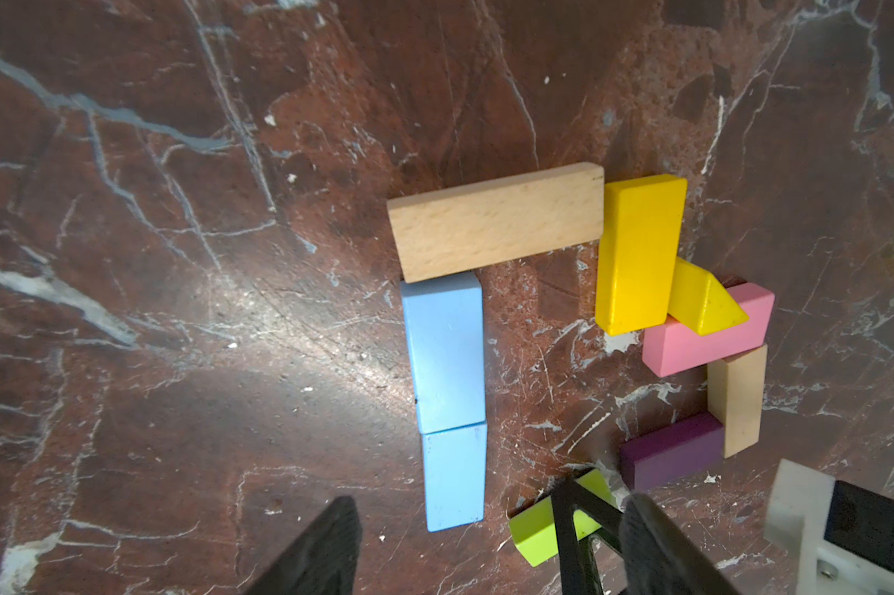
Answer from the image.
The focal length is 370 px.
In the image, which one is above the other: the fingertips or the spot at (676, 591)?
the fingertips
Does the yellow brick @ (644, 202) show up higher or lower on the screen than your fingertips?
higher
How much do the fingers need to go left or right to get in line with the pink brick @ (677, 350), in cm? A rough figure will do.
9 to the right
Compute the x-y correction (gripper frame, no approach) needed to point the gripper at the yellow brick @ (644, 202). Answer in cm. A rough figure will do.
6 to the right, 6 up
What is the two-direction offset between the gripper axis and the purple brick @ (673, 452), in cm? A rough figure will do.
11 to the right, 8 down
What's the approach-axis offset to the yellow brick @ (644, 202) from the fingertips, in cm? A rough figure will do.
8
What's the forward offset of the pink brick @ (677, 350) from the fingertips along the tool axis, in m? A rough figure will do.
0.09
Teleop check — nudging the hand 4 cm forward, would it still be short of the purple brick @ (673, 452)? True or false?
true
